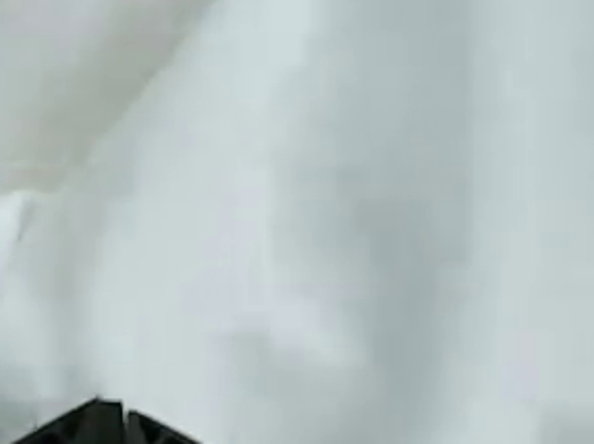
<question>What's the camera depth reading for the point at (304, 407), in millimeters? Answer in a sentence.</question>
<answer>The distance between the camera and the point at (304, 407) comes out to 164 mm.</answer>
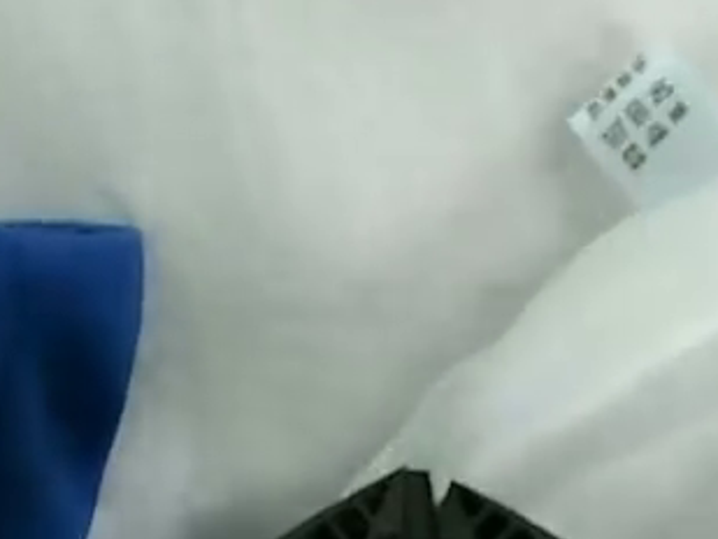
<question>What's the camera depth reading for the point at (440, 519), in millimeters? Answer in a sentence.</question>
<answer>The distance between the camera and the point at (440, 519) comes out to 121 mm.</answer>
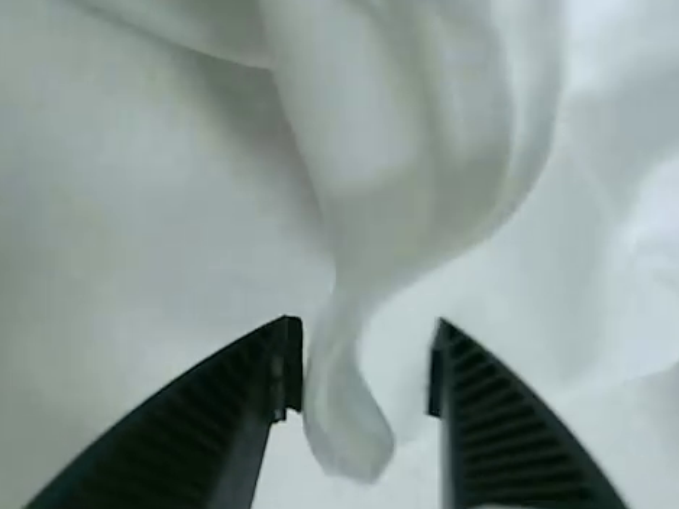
<question>What's the camera depth reading for the point at (520, 456), in millimeters? Answer in a sentence.</question>
<answer>The distance between the camera and the point at (520, 456) comes out to 100 mm.</answer>
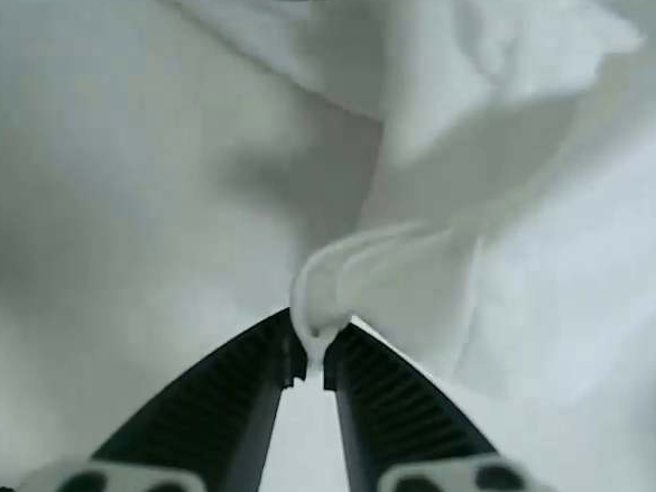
<question>What's the camera depth reading for the point at (96, 120), in millimeters? Answer in a sentence.</question>
<answer>The distance between the camera and the point at (96, 120) comes out to 135 mm.</answer>
